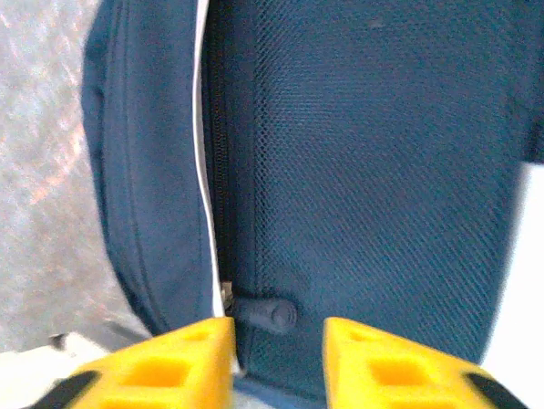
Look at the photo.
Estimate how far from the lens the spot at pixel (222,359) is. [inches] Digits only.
3.0
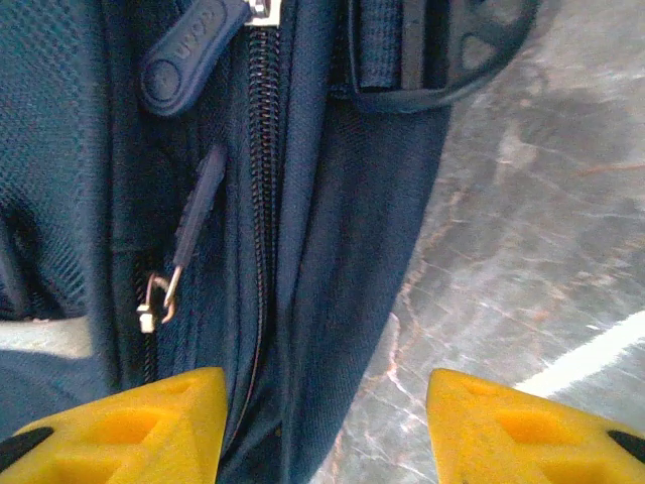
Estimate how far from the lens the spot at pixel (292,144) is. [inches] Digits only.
5.0
